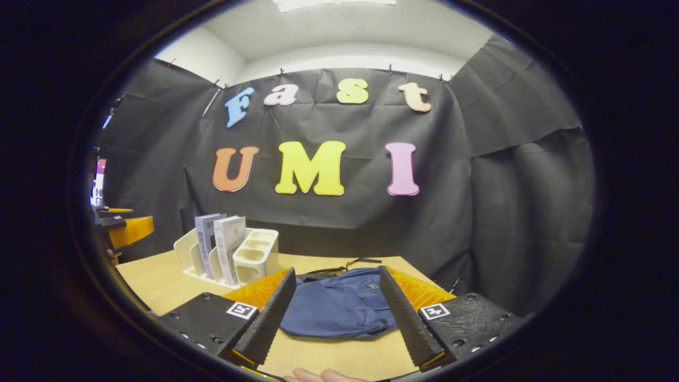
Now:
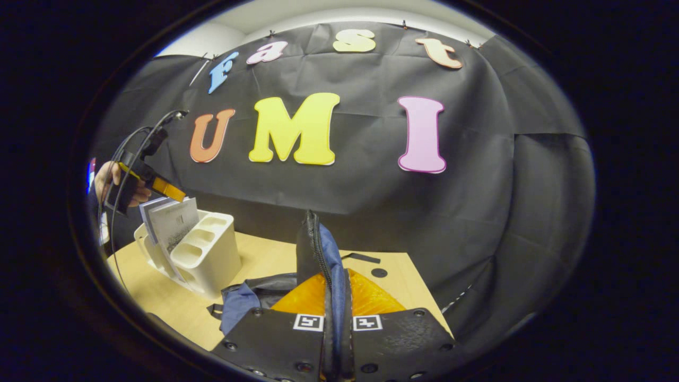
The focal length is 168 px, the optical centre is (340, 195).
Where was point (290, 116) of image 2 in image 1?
[310, 159]
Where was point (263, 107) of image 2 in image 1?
[286, 149]
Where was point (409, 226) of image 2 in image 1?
[399, 234]
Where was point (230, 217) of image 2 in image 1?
[275, 232]
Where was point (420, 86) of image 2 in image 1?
[400, 131]
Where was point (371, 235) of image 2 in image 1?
[372, 244]
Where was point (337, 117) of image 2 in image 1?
[343, 160]
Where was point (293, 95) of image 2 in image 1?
[310, 141]
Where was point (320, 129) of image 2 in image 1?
[332, 170]
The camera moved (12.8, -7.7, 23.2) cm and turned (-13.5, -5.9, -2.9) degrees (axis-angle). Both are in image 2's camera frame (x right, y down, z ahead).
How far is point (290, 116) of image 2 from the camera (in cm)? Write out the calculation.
Match in image 1: (310, 159)
Lens distortion: too large to triangulate
Depth by eye ≈ 56.8 cm
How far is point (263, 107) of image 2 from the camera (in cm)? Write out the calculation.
Match in image 1: (286, 149)
Lens distortion: too large to triangulate
Depth by eye ≈ 56.6 cm
